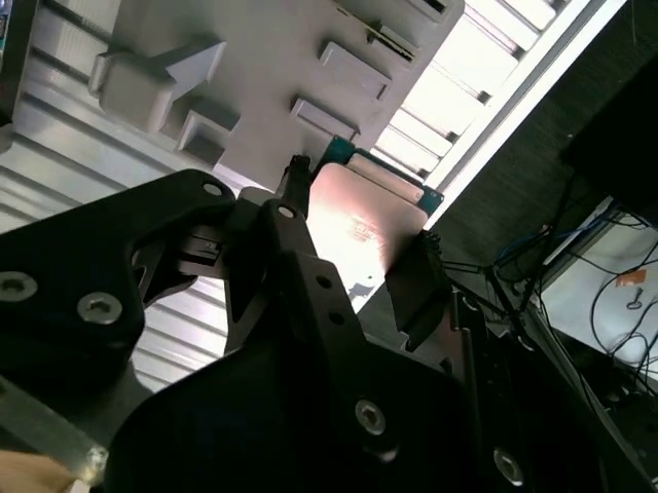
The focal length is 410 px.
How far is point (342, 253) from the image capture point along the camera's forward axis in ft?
0.490

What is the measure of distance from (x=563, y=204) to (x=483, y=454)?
137.3 cm

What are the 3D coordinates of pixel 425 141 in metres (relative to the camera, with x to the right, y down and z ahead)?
(0.085, -0.090, 0.353)

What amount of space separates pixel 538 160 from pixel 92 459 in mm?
1390

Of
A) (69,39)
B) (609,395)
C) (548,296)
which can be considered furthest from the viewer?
(609,395)

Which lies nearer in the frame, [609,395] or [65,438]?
[65,438]

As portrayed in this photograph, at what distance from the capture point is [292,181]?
134 millimetres

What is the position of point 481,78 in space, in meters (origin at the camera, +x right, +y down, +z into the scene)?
(0.124, -0.133, 0.325)

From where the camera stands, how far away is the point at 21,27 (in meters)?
0.291

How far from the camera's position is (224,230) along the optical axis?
0.101 metres

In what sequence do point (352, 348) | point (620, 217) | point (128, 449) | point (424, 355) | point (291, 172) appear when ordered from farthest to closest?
point (620, 217) > point (291, 172) > point (424, 355) > point (352, 348) > point (128, 449)

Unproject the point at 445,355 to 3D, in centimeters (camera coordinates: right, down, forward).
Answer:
(2.9, 2.7, 9.9)

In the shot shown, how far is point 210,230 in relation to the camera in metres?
0.101

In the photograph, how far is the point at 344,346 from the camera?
72 mm

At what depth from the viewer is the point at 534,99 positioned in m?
0.332

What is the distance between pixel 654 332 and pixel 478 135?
1546 mm

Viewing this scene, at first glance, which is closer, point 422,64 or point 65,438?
point 65,438

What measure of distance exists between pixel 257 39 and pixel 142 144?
0.138 meters

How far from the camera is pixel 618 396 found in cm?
171.3

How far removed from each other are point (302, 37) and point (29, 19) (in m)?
0.196

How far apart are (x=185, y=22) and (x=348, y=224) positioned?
249mm

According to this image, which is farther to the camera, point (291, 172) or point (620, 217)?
point (620, 217)

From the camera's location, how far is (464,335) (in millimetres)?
98
